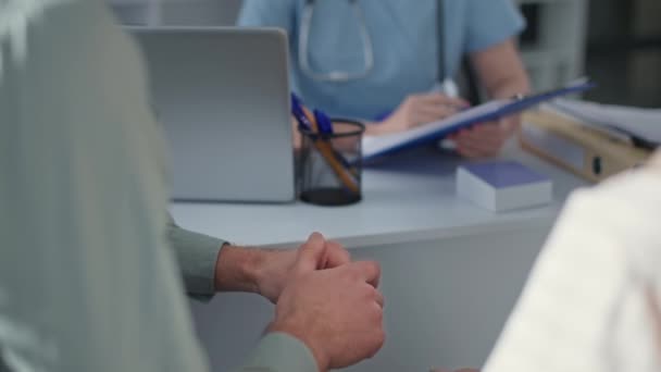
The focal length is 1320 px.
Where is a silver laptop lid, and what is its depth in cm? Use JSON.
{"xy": [224, 110], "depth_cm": 160.3}
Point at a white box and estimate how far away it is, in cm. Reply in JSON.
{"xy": [502, 185], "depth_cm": 159.5}
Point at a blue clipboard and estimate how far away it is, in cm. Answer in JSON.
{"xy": [464, 121], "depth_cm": 162.3}
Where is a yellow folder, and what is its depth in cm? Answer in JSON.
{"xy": [577, 145], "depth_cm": 173.0}
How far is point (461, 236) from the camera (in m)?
1.573
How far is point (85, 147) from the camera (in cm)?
98.0
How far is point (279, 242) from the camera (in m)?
1.516
